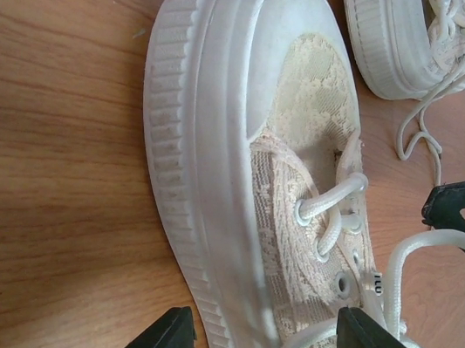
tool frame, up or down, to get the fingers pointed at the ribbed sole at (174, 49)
up
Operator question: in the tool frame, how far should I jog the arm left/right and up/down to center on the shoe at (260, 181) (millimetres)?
left: 2, up: 34
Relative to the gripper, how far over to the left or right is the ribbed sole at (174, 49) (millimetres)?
left: 29
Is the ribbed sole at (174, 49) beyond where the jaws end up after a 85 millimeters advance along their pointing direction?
No
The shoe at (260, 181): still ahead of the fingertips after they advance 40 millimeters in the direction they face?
No
